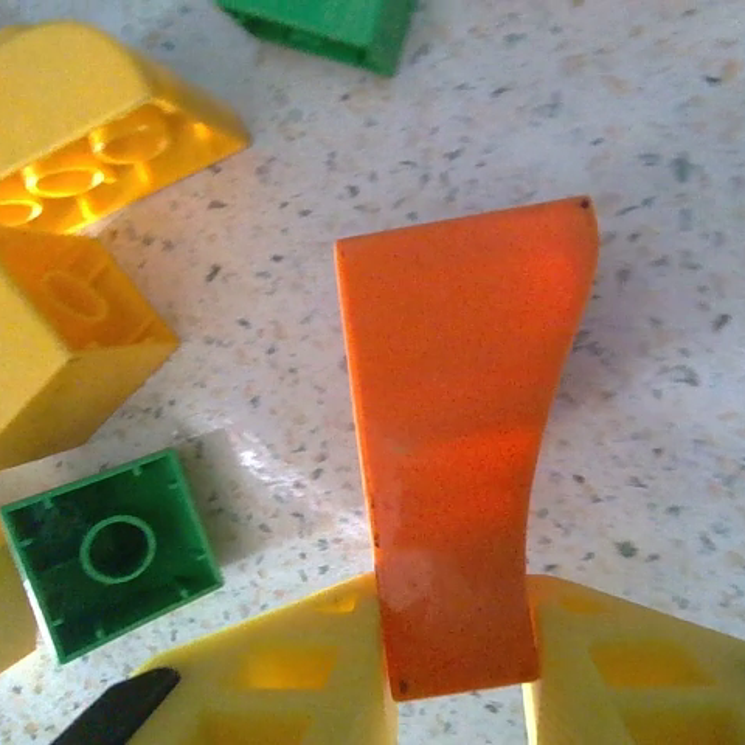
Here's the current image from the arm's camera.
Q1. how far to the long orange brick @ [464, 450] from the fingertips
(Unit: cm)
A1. roughly 2.9 centimetres

